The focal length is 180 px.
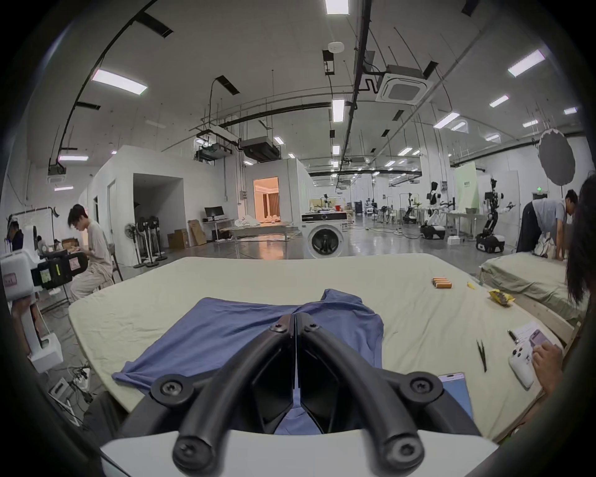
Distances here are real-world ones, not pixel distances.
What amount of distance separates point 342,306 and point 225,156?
770.8 cm

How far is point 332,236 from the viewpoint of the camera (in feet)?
7.473

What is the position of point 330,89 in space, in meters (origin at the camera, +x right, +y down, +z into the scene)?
(1.166, -5.290, 4.739)

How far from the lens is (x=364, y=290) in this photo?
2.163ft

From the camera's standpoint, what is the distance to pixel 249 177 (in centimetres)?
728.8

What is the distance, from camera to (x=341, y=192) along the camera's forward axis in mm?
8372

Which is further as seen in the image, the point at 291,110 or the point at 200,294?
the point at 291,110

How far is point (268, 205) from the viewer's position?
784.8 centimetres

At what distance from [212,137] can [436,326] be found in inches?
305.29

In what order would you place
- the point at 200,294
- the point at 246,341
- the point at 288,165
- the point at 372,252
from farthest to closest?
1. the point at 288,165
2. the point at 372,252
3. the point at 200,294
4. the point at 246,341

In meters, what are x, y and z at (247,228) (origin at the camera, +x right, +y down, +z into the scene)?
(-0.671, -0.140, 2.284)

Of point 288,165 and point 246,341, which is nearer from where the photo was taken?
point 246,341

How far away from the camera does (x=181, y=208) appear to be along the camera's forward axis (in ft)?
16.413

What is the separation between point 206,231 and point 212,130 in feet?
11.570

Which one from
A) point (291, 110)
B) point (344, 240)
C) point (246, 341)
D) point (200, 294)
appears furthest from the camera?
point (291, 110)

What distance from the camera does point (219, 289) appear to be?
2.454ft

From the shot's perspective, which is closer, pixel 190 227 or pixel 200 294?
pixel 200 294

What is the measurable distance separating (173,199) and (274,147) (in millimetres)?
4228

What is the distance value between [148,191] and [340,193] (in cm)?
848.6

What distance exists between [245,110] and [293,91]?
212.1 cm

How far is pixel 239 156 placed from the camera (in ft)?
21.774

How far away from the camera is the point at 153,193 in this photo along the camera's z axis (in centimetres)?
514.5

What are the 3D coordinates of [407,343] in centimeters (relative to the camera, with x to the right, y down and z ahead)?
(27.3, 26.0, 33.6)
